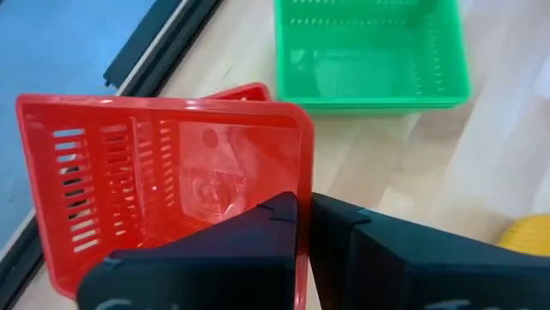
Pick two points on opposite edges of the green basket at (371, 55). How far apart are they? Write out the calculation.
True size ≈ 15.5 cm
Edge pixels: (277, 56), (465, 56)
Size in the image = 465 − 277 = 188 px
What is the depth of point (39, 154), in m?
0.12
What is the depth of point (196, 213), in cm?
16.8
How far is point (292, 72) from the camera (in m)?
0.29
